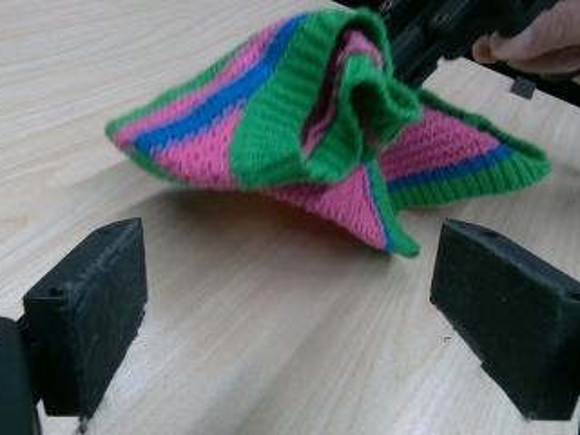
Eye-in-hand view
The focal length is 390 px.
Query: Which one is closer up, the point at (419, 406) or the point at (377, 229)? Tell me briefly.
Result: The point at (419, 406) is closest.
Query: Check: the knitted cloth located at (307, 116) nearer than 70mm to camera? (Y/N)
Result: N
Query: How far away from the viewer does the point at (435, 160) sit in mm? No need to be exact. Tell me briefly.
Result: 207mm.
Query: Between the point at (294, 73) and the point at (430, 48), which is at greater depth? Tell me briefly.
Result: The point at (430, 48) is further away.
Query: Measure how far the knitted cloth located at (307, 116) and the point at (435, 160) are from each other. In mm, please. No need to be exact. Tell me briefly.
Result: 93mm or so.
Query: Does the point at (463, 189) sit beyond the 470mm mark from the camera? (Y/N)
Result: N
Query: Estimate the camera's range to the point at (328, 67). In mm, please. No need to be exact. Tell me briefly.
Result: The depth is 143mm.
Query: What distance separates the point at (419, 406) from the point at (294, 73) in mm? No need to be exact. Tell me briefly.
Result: Roughly 137mm.
